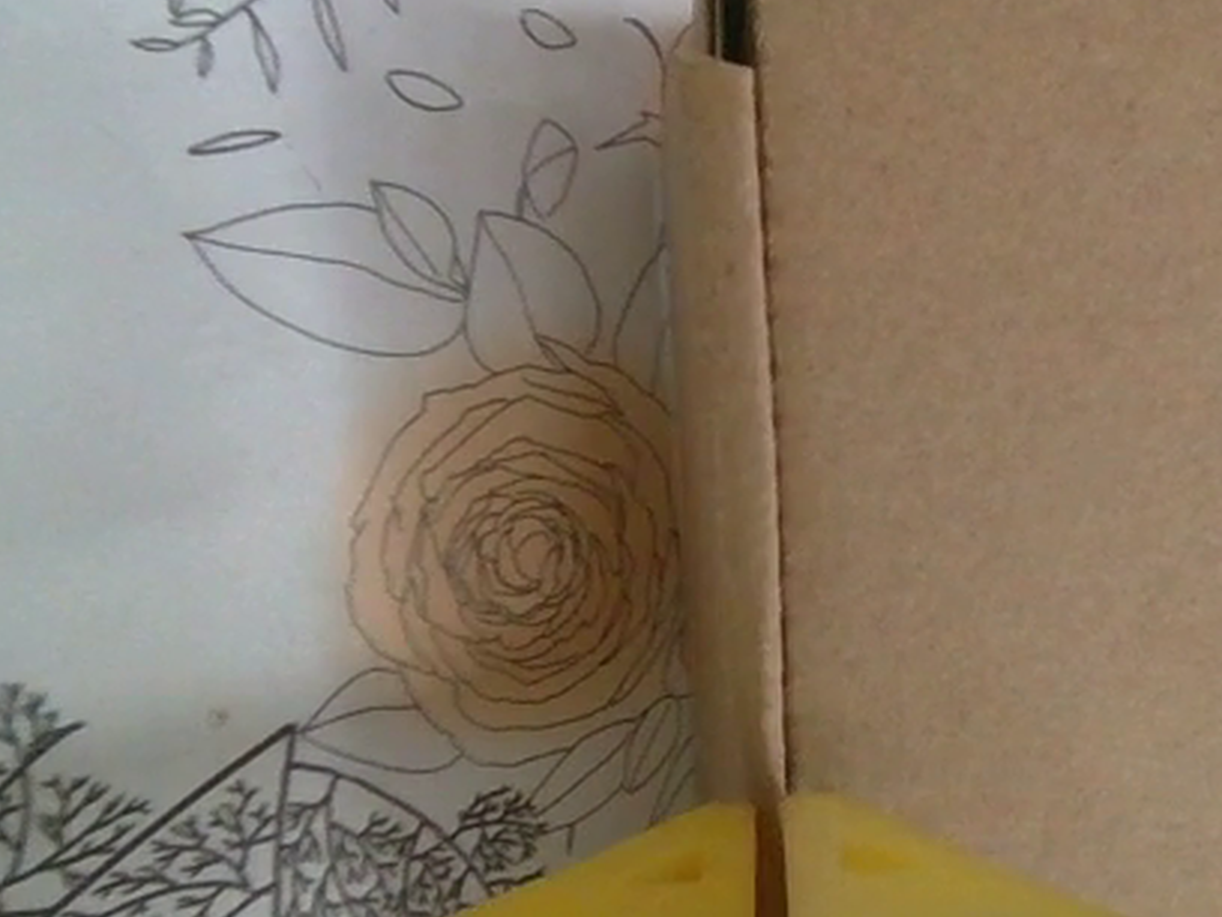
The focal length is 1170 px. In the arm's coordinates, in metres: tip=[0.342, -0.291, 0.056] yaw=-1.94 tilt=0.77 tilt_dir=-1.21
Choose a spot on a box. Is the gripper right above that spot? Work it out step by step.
Box: pixel (1193, 334)
Going straight down, the gripper lands at: (564, 768)
Offset right in the image ≈ 0.041 m
Offset up in the image ≈ 0.044 m
Image right, in the arm's axes = (cos(yaw), sin(yaw)) = (cos(-1.94), sin(-1.94)) = (-0.361, -0.933)
Image up, in the arm's axes = (-sin(yaw), cos(yaw)) = (0.933, -0.361)
Move = offset right × image right + offset up × image up = 0.041 × (-0.361, -0.933) + 0.044 × (0.933, -0.361) = (0.026, -0.054) m
Goal = tip + move = (0.342, -0.291) + (0.026, -0.054) = (0.368, -0.345) m
Distance to move = √(0.026² + (-0.054)²) = 0.060 m
Lined up (within 0.02 m)? 0.060 ≥ 0.02, so no
